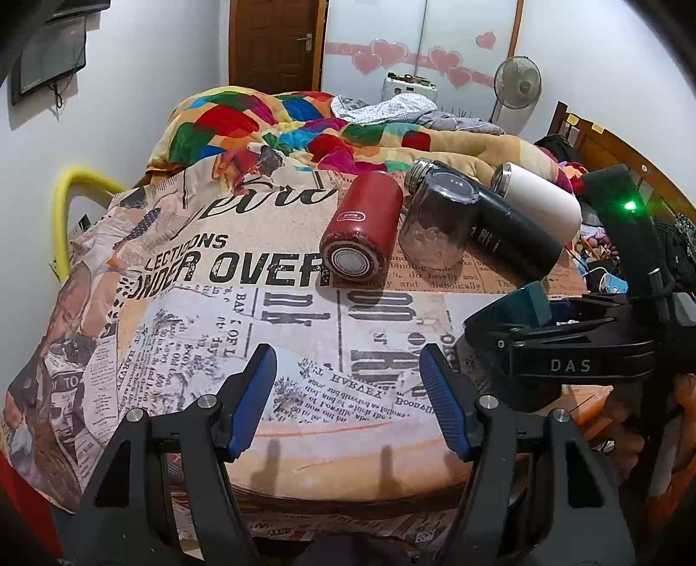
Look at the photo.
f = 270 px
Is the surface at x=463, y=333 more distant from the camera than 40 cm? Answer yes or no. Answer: No.
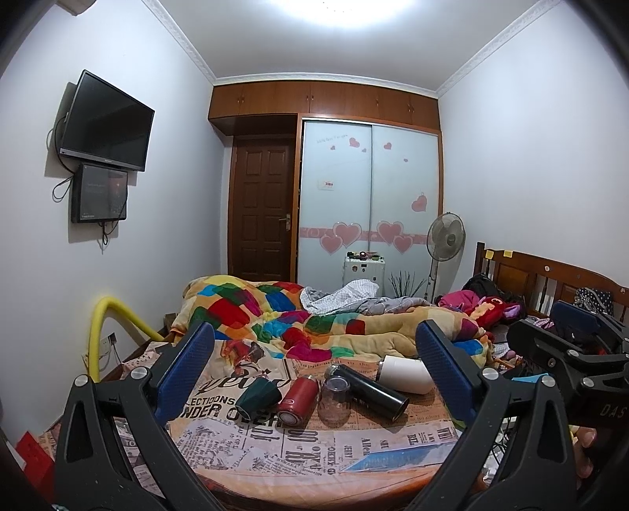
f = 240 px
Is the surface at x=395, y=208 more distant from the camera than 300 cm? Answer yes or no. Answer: No.
